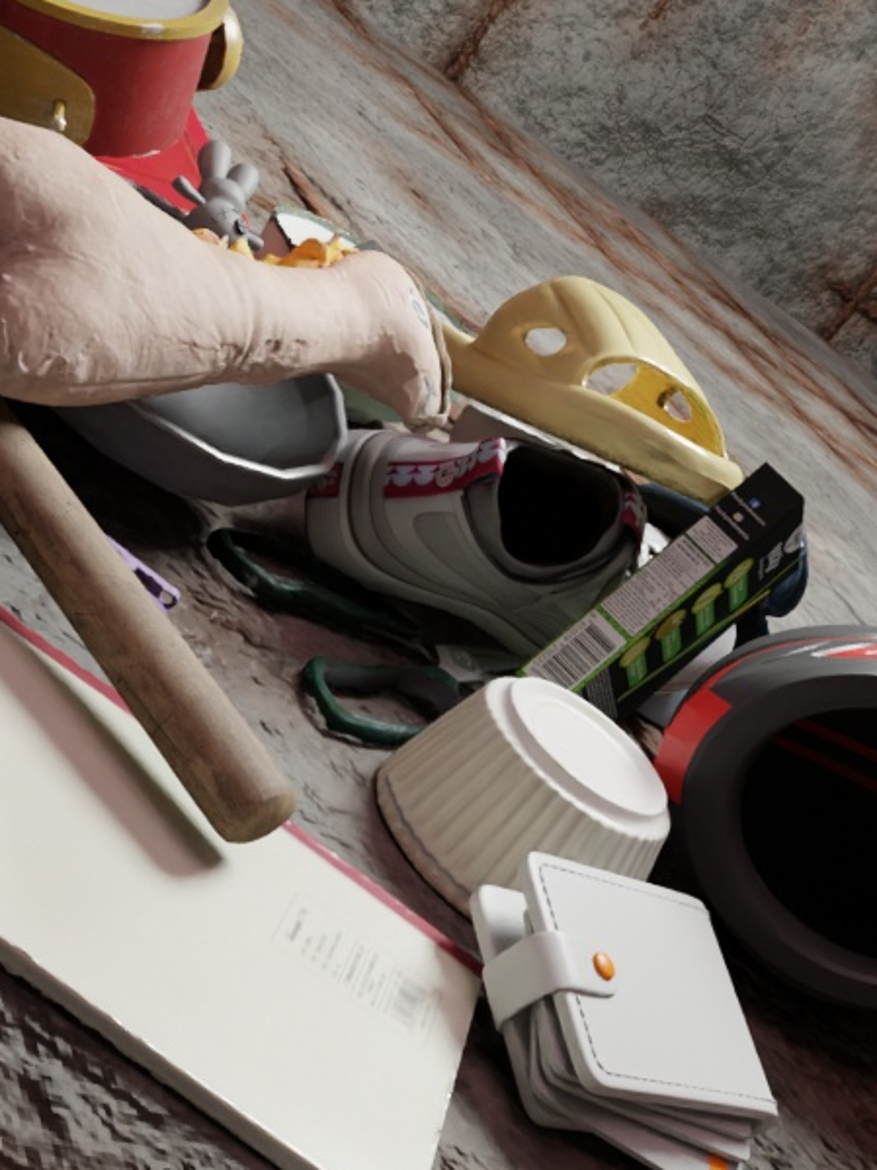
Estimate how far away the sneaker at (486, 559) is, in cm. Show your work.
Opposite edges: (342, 438), (636, 571)
Actual size across the view ≈ 15.5 cm
Size in pixels = √((636 - 342)² + (571 - 438)²) = 323 px
Focal length ≈ 1790 px
Distance from the camera = focal length · actual size / size in pixels = 1790 · 15.5 / 323 = 85.9 cm
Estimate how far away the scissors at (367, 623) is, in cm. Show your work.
Opposite edges: (208, 535), (486, 680)
Actual size across the view ≈ 14.1 cm
Size in pixels = √((486 - 208)² + (680 - 535)²) = 314 px
Distance from the camera = focal length · actual size / size in pixels = 1790 · 14.1 / 314 = 80.4 cm
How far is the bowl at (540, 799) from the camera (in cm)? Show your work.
Opposite edges: (374, 789), (665, 791)
Actual size across the view ≈ 11.3 cm
Size in pixels = √((665 - 374)² + (791 - 789)²) = 291 px
Distance from the camera = focal length · actual size / size in pixels = 1790 · 11.3 / 291 = 69.5 cm
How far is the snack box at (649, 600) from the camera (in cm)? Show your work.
Opposite edges: (567, 689), (800, 493)
Actual size across the view ≈ 13.9 cm
Size in pixels = √((800 - 567)² + (689 - 493)²) = 304 px
Distance from the camera = focal length · actual size / size in pixels = 1790 · 13.9 / 304 = 81.8 cm
